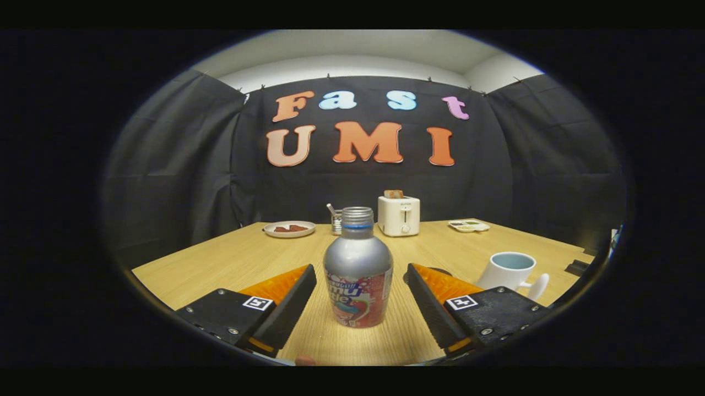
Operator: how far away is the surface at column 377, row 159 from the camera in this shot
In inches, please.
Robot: 31.2
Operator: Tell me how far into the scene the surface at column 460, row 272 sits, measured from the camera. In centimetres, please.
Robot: 28.2
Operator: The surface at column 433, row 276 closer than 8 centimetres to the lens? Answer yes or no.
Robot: No.
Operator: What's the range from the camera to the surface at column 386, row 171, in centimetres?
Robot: 79.5
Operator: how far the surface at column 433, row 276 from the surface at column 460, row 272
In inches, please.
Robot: 9.3
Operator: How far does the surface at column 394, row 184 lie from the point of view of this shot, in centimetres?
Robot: 80.1
